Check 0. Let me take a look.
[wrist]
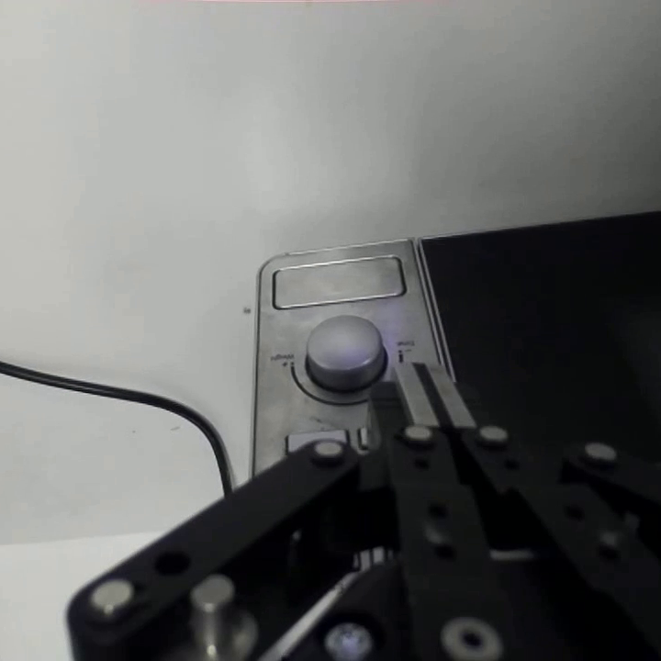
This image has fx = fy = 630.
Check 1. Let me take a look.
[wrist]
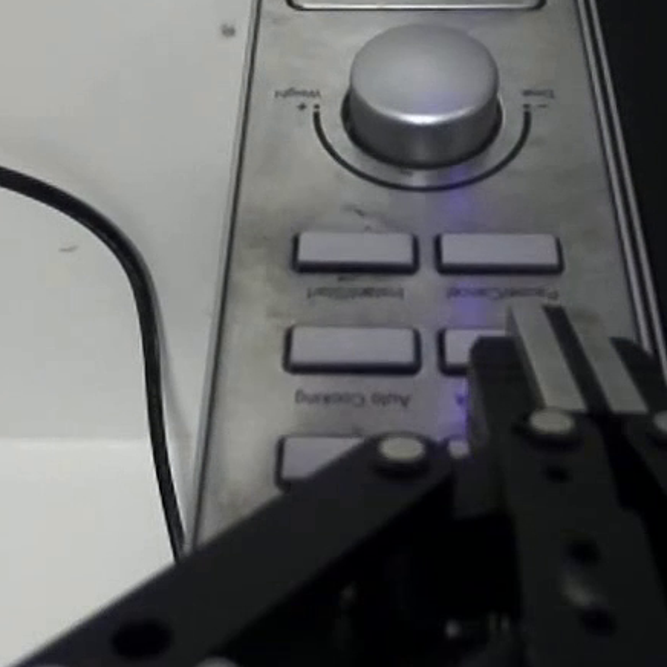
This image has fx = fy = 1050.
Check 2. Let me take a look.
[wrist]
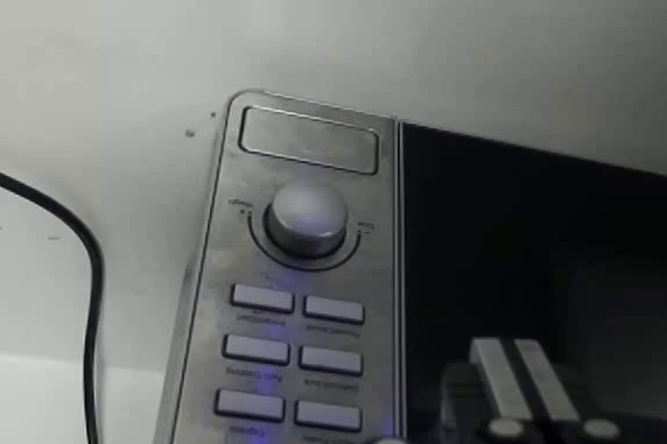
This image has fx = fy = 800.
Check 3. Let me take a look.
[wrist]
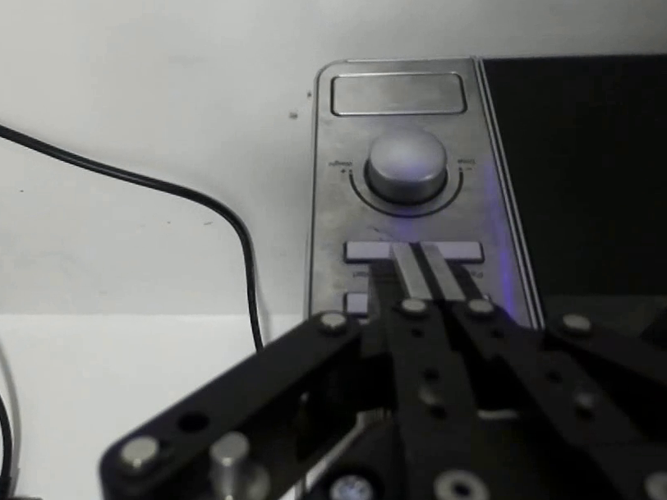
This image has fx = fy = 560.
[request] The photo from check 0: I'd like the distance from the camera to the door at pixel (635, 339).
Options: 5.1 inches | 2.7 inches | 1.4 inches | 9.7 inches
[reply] 9.7 inches
